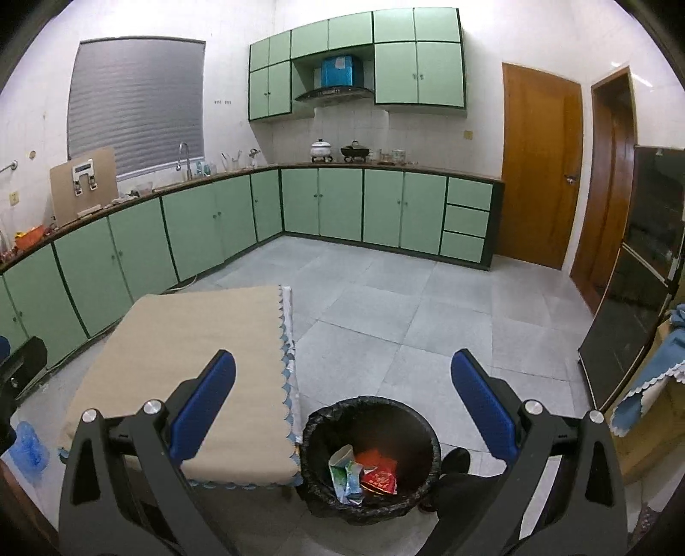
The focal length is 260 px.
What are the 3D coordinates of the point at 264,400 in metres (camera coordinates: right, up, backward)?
(-0.143, -0.218, -0.421)

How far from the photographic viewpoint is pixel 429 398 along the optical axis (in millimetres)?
969

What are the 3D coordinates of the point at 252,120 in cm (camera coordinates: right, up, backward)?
(-104.4, 182.8, -247.6)

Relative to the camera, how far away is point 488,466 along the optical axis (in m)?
0.646

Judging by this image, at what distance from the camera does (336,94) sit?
78.02 inches

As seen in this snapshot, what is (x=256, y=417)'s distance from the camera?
1.272ft

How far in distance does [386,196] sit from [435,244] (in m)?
0.580

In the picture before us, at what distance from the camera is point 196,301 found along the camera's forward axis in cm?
70.9

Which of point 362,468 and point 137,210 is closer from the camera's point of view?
point 362,468

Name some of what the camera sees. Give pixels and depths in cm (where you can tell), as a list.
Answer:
- round black-bagged trash bin [370, 458]: 66.2 cm
- blue scalloped cloth [650, 380]
- dark glass cabinet [633, 291]

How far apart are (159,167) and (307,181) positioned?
144.0cm

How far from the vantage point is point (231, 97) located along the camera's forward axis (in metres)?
2.153

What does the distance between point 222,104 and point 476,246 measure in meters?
2.848

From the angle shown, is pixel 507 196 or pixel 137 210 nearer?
pixel 137 210

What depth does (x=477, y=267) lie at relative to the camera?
2.026 meters

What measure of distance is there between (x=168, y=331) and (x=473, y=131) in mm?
2672

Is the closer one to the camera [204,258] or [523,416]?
[523,416]

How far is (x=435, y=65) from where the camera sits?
149.7cm
